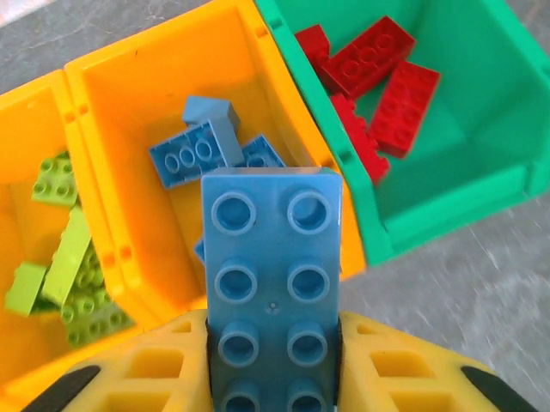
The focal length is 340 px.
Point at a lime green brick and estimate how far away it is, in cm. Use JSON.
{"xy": [23, 293], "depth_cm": 21.8}
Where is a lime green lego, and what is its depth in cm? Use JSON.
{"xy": [54, 188], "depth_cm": 22.9}
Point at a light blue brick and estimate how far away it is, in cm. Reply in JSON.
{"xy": [271, 218], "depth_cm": 7.5}
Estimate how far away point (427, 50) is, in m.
0.243
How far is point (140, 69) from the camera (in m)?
0.212
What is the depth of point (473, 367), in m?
0.062
